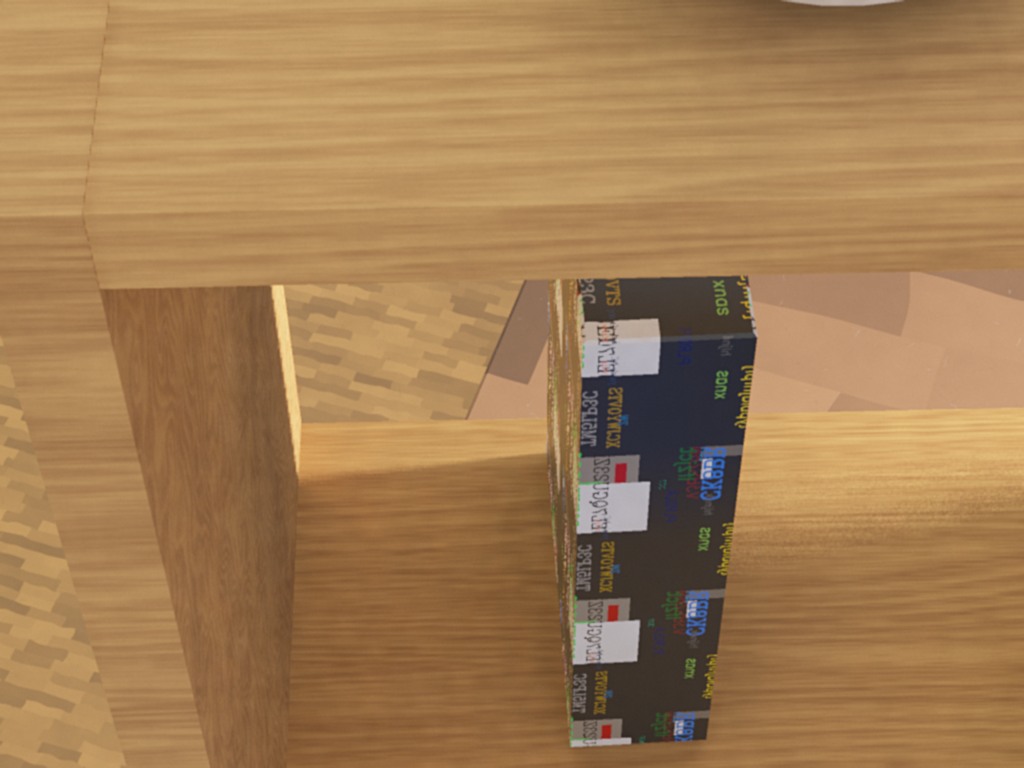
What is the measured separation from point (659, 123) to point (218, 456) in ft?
0.587

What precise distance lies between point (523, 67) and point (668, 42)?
0.023 metres

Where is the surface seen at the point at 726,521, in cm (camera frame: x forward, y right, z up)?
(54.7, 5.2, -3.3)

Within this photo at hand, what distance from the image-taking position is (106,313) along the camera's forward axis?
34.9cm

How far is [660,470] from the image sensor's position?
1.733 feet

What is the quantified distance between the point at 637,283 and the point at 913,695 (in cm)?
20.0

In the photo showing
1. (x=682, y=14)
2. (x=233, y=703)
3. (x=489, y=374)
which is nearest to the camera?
(x=682, y=14)

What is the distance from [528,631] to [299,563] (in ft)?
0.236

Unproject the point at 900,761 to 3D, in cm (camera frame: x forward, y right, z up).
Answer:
(62.9, 10.8, -10.5)

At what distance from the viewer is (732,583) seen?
2.181ft

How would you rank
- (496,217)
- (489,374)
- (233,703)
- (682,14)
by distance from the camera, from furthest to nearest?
(489,374), (233,703), (682,14), (496,217)

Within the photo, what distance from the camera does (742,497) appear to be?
684 millimetres

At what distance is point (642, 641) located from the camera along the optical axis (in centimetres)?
58.8

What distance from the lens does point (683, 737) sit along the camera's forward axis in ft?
2.068

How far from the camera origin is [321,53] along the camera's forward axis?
1.151 ft

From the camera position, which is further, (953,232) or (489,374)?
(489,374)

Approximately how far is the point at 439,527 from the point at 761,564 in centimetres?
9.7

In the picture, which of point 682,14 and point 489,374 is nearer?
point 682,14

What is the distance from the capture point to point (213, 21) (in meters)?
0.355

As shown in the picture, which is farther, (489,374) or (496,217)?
(489,374)

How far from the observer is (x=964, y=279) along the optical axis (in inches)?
46.21

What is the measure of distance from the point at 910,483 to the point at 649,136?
0.368 meters

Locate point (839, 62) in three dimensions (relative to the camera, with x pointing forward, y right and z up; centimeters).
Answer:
(34.9, 5.1, 5.0)
